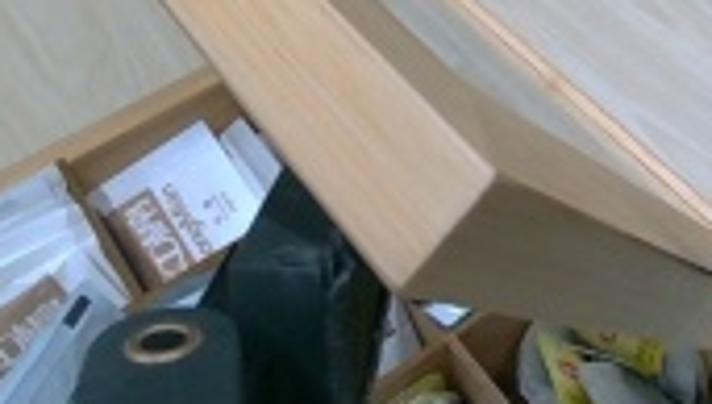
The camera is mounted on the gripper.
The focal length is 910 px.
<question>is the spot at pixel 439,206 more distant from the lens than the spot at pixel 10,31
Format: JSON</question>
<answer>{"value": false}</answer>
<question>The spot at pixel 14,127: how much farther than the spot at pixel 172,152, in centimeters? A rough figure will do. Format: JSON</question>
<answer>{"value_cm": 10}</answer>
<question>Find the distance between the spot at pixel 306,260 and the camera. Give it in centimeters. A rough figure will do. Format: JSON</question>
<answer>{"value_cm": 7}</answer>
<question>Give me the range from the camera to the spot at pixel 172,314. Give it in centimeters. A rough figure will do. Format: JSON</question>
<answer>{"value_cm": 7}</answer>
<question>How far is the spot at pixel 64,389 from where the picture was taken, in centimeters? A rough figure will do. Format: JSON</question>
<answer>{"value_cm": 27}</answer>
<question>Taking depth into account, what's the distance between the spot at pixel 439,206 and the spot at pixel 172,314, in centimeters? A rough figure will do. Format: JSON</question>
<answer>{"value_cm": 2}</answer>
